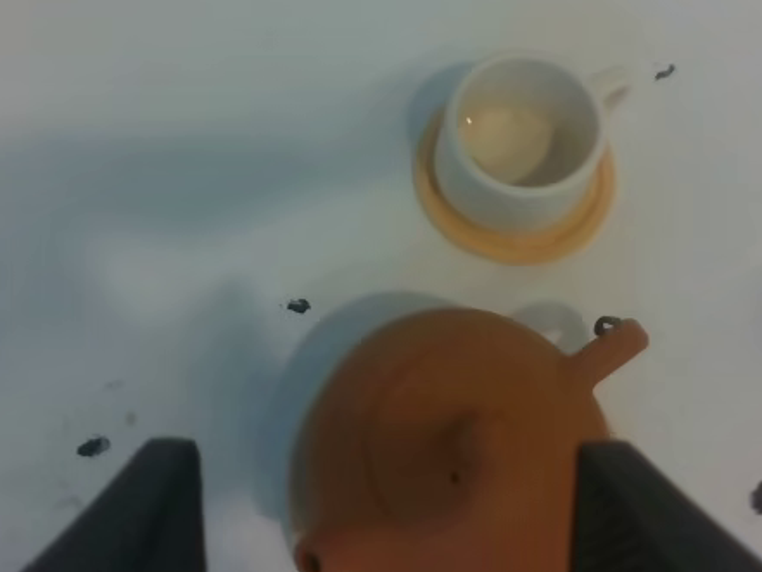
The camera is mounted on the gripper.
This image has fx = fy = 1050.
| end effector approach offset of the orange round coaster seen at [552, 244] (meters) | 0.236 |
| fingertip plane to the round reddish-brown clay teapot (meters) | 0.126 |
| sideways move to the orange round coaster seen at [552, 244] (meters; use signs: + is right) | 0.062 |
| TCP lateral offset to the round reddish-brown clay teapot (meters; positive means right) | 0.014 |
